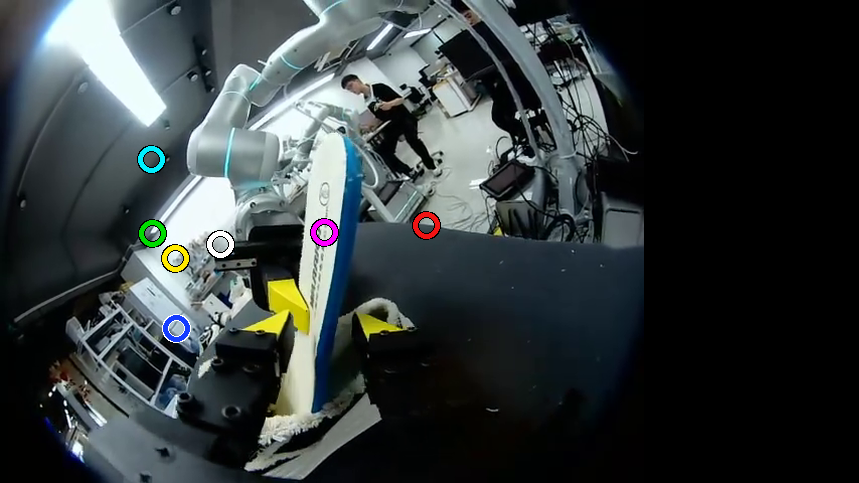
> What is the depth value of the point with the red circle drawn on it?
That's 26 cm.
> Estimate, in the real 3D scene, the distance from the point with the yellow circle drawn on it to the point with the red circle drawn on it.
Looks like 529 cm.
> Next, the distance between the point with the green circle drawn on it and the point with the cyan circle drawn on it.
Somewhere around 183 cm.
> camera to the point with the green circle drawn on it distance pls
Around 385 cm.
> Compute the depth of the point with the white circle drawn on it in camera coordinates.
It's 447 cm away.
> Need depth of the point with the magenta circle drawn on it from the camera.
That's 11 cm.
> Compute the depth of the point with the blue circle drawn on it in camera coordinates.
The camera is 304 cm from the point with the blue circle drawn on it.
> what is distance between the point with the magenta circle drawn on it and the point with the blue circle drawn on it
Looks like 441 cm.
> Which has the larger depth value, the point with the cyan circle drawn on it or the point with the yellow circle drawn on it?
The point with the yellow circle drawn on it is more distant.
